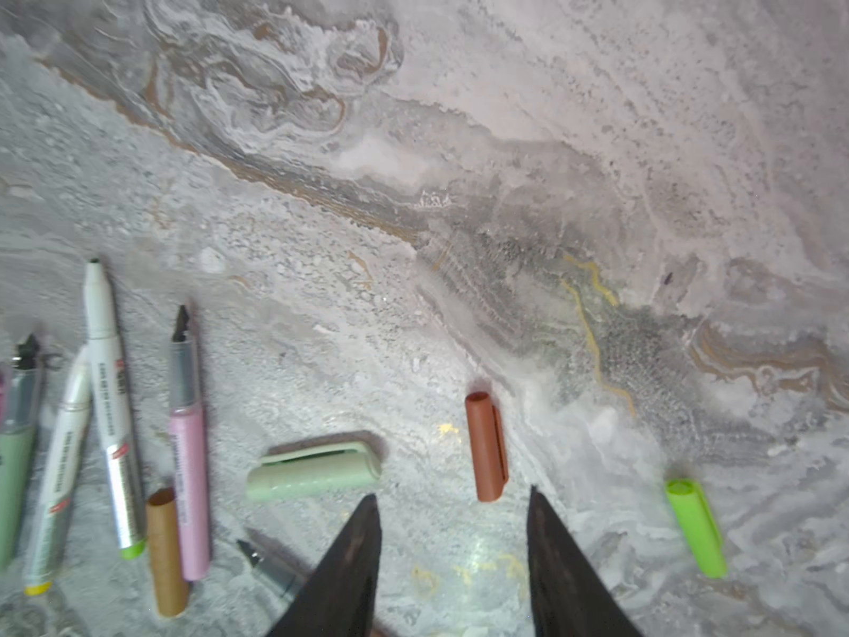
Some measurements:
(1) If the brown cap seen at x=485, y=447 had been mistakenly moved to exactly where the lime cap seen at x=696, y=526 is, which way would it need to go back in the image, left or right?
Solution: Left.
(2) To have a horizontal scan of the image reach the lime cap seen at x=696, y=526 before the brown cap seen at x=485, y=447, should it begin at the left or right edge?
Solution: Right.
